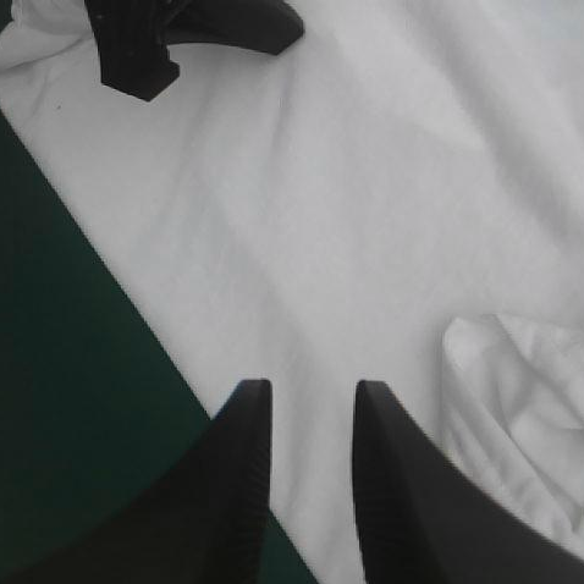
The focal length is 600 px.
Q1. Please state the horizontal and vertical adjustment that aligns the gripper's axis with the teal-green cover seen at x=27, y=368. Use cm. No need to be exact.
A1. 16 centimetres left / 10 centimetres down

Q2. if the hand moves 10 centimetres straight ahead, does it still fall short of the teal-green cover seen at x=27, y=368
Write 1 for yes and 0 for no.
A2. 1

